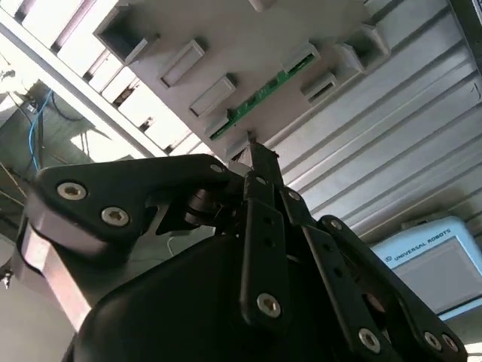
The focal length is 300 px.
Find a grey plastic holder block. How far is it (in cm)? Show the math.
Position in the image: (191, 53)
Opposite edges: (161, 82), (199, 45)
Size in the image = sqrt((199 - 161)**2 + (82 - 45)**2) = 53 px
Real size ~ 5.5 cm
Distance = focal length * real size / size in the image = 300 * 5.5 / 53 = 31.1 cm
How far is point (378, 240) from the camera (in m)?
0.444
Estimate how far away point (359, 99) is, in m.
0.335
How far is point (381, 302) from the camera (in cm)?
9.9
